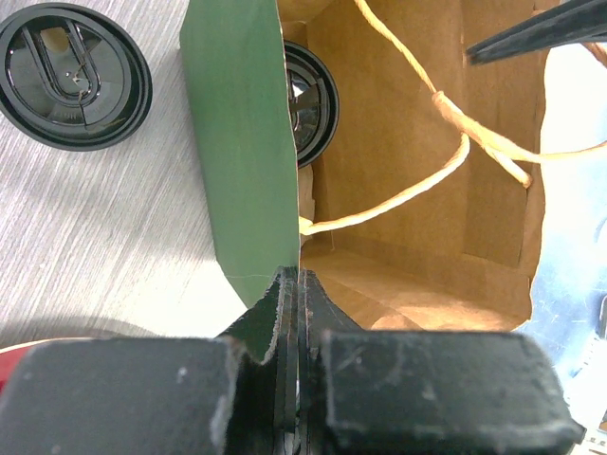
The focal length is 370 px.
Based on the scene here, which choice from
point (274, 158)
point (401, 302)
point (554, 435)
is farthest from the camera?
point (401, 302)

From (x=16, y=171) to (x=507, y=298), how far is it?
0.381 metres

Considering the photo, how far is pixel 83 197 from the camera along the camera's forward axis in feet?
1.102

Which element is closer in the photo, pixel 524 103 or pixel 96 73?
pixel 524 103

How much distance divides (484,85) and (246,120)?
11.6 cm

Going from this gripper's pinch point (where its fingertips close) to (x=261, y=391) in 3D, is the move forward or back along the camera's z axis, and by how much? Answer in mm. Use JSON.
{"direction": "back", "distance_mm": 101}

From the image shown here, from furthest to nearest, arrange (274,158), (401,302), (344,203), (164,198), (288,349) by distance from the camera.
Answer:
(164,198) > (344,203) > (401,302) > (274,158) > (288,349)

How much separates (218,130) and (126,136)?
62 mm

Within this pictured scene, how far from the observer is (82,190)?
335mm

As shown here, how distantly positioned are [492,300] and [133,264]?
1.021 ft

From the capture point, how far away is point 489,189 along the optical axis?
0.185 metres

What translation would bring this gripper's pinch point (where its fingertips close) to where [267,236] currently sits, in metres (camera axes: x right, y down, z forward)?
(-0.014, -0.015, 0.027)

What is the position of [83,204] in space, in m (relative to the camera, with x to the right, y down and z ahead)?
(-0.201, -0.023, 0.337)

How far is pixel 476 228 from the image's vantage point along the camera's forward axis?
0.642ft

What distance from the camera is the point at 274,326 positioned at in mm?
86

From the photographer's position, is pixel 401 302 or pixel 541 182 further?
pixel 401 302

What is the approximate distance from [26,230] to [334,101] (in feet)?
0.946

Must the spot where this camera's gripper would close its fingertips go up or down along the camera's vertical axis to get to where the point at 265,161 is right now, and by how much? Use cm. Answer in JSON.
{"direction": "up", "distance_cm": 4.7}

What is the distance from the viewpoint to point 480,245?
195 mm

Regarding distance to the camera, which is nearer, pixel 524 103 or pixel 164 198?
pixel 524 103

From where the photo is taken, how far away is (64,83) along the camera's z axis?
8.71 inches

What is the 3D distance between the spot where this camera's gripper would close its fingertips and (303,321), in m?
0.060

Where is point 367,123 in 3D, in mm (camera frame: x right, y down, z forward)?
(46, -78, 274)

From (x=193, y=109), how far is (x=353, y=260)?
19.6cm

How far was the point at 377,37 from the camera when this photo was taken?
24.6cm

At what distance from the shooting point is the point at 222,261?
348mm

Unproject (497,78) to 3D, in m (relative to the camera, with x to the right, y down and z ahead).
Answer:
(0.090, -0.071, 0.172)
